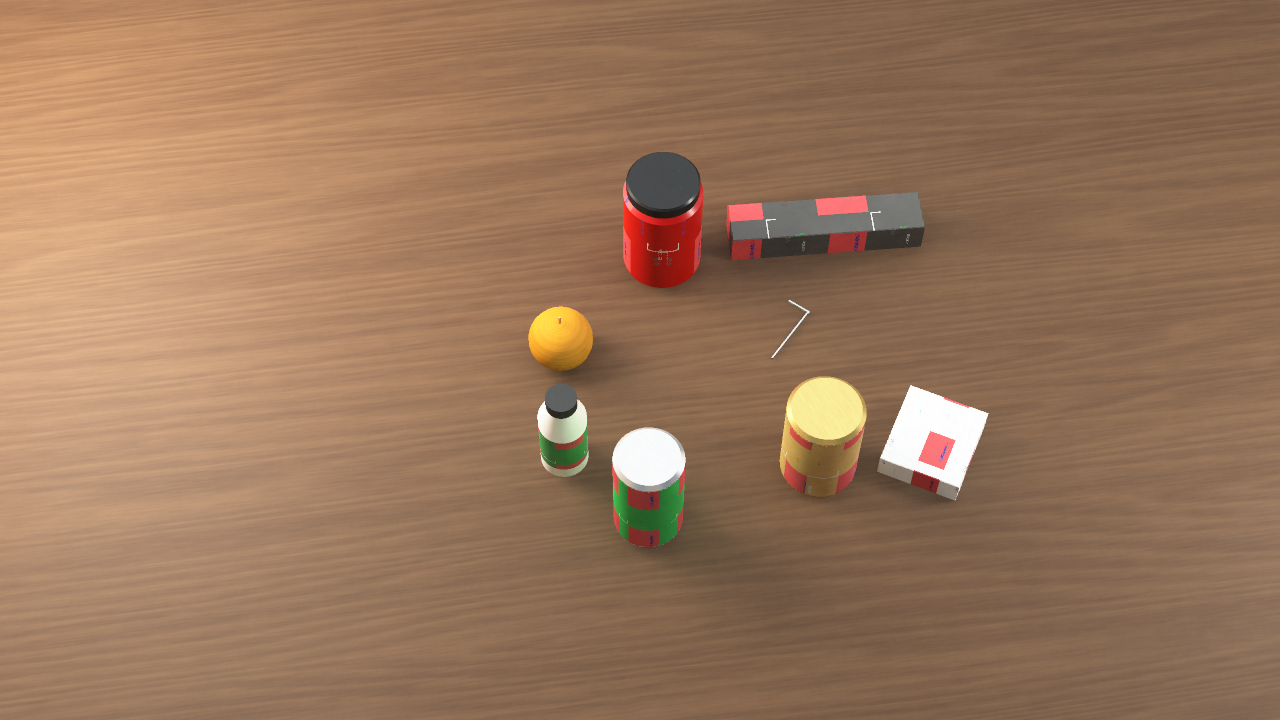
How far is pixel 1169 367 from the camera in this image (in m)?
1.976

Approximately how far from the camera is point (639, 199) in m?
1.914

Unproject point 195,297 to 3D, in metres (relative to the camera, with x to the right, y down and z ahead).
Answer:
(-0.453, -0.064, 2.017)

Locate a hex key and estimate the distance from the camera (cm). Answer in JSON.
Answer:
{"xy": [793, 330], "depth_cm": 199.5}

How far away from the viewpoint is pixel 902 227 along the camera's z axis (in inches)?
79.54

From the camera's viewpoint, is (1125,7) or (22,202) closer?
(22,202)

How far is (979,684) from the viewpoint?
1.801 m

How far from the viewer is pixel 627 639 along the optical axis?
1.823 m

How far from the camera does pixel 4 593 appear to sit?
6.056 feet

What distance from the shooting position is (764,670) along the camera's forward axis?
1808mm

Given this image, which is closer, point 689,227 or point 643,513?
point 643,513

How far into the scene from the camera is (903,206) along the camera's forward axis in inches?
80.08

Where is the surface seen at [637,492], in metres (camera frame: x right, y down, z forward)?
(-0.002, 0.119, 1.775)

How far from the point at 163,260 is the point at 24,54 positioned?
33.2cm

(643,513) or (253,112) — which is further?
(253,112)

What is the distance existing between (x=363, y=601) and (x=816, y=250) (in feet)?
1.931

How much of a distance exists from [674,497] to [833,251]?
380 mm

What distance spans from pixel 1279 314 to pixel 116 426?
117.0cm
